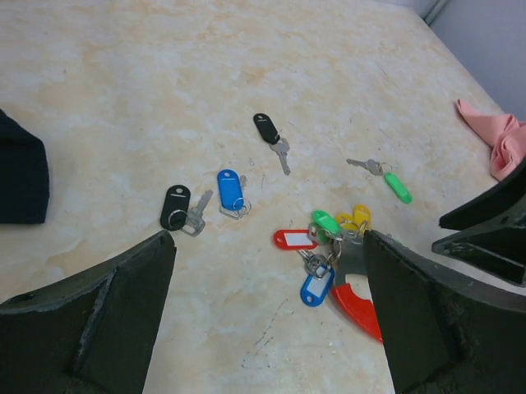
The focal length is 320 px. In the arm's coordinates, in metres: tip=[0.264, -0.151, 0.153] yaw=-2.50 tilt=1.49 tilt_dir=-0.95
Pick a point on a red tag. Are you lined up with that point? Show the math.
Red tag: pixel (288, 240)
Where the gripper would land if lowered straight down: (214, 316)
Gap right in the picture ≈ 0.063 m
Gap up in the picture ≈ 0.078 m
Picture right, in the arm's axes = (cos(yaw), sin(yaw)) = (cos(-2.50), sin(-2.50)) = (-0.801, -0.598)
Picture up, in the arm's axes = (-sin(yaw), cos(yaw)) = (0.598, -0.801)
Move = gap right × picture right + gap up × picture up = 0.063 × (-0.801, -0.598) + 0.078 × (0.598, -0.801) = (-0.004, -0.100) m
New position = tip + move = (0.264, -0.151) + (-0.004, -0.100) = (0.260, -0.251) m
Length of the move = √((-0.004)² + (-0.100)²) = 0.100 m
Lined up (within 0.02 m)? 0.100 ≥ 0.02, so no
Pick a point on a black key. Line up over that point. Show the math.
Black key: pixel (267, 130)
Where the gripper would land if lowered straight down: (214, 316)
Gap right in the picture ≈ 0.038 m
Gap up in the picture ≈ 0.214 m
Picture right, in the arm's axes = (cos(yaw), sin(yaw)) = (cos(-2.50), sin(-2.50)) = (-0.801, -0.598)
Picture up, in the arm's axes = (-sin(yaw), cos(yaw)) = (0.598, -0.801)
Move = gap right × picture right + gap up × picture up = 0.038 × (-0.801, -0.598) + 0.214 × (0.598, -0.801) = (0.098, -0.194) m
New position = tip + move = (0.264, -0.151) + (0.098, -0.194) = (0.362, -0.345) m
Length of the move = √(0.098² + (-0.194)²) = 0.217 m
Lined up before the move (within 0.02 m)? 0.217 ≥ 0.02, so no
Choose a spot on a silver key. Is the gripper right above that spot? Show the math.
Silver key: pixel (282, 147)
Where the gripper would land if lowered straight down: (214, 316)
Gap right in the picture ≈ 0.058 m
Gap up in the picture ≈ 0.199 m
Picture right, in the arm's axes = (cos(yaw), sin(yaw)) = (cos(-2.50), sin(-2.50)) = (-0.801, -0.598)
Picture up, in the arm's axes = (-sin(yaw), cos(yaw)) = (0.598, -0.801)
Move = gap right × picture right + gap up × picture up = 0.058 × (-0.801, -0.598) + 0.199 × (0.598, -0.801) = (0.073, -0.194) m
New position = tip + move = (0.264, -0.151) + (0.073, -0.194) = (0.337, -0.345) m
Length of the move = √(0.073² + (-0.194)²) = 0.207 m
Lined up (within 0.02 m)? 0.207 ≥ 0.02, so no
